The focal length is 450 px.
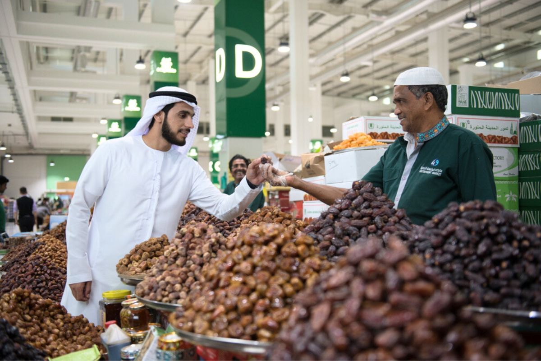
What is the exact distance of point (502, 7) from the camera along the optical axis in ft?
45.5

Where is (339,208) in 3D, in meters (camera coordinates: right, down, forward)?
(0.30, 0.12, 2.01)

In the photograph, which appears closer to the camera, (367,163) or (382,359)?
(382,359)

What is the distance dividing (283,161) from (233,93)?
1.41 m

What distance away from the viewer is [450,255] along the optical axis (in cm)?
135

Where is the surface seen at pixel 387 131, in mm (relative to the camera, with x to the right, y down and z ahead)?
(1353, -568, 5254)

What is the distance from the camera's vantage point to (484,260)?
1.31 meters

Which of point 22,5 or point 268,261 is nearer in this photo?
point 268,261

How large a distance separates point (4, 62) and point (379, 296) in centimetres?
1277

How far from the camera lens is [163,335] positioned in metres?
1.53

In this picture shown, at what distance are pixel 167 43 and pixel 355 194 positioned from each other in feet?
31.9

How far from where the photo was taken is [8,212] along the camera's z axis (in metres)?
24.4

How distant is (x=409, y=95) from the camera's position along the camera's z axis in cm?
258

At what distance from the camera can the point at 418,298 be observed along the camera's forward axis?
906 mm

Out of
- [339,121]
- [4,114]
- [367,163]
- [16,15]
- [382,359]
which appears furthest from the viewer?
[339,121]

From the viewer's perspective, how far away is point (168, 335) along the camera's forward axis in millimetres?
1524

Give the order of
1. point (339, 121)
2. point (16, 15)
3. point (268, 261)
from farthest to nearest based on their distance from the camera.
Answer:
point (339, 121) > point (16, 15) > point (268, 261)

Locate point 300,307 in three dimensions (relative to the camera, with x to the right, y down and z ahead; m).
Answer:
(0.07, 0.30, 1.05)

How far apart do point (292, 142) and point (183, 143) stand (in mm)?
8900

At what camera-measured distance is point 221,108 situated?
25.5 feet

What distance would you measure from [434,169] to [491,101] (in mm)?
2087

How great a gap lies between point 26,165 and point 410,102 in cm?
3684
